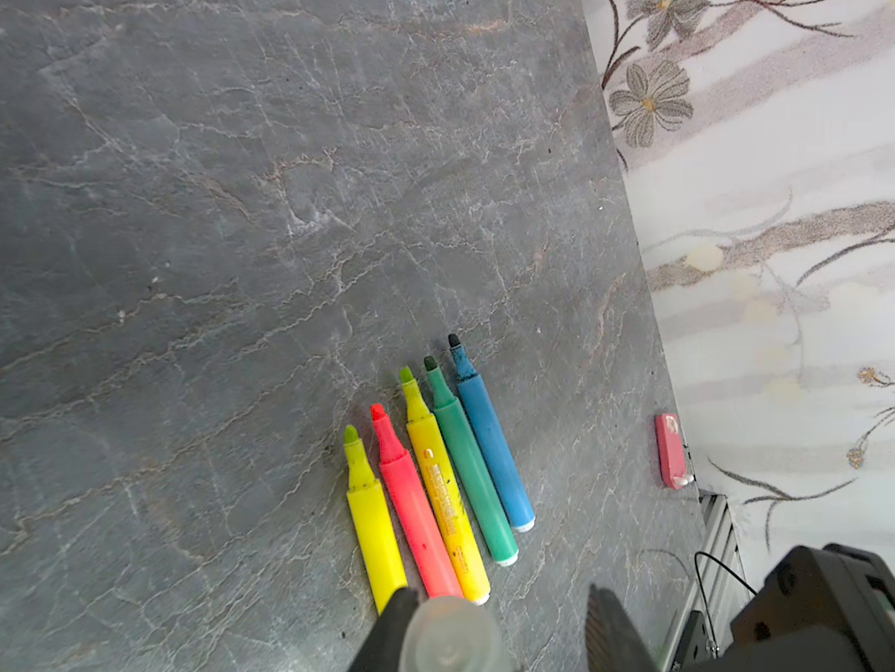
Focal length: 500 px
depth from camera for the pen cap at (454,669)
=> 7.1 centimeters
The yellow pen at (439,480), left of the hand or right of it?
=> left
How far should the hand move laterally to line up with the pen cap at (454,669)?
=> 0.7 centimeters left
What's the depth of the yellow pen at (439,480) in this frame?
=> 24.9 centimeters
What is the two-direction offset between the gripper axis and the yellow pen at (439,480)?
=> 3.1 centimeters left, then 8.9 centimeters down
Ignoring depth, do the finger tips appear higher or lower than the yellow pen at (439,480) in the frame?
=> lower
